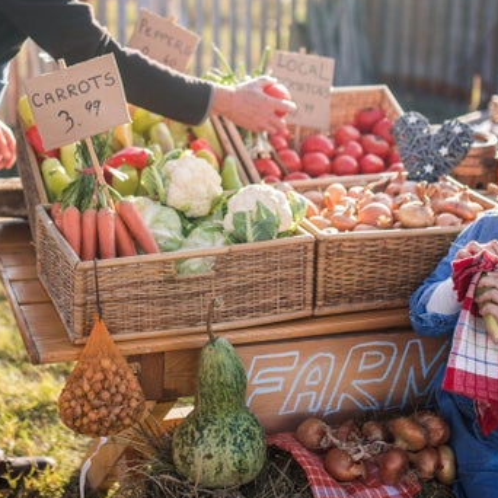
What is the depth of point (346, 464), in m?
2.463
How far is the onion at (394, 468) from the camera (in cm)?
247.7
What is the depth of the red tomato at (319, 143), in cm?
358.4
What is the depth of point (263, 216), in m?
2.568
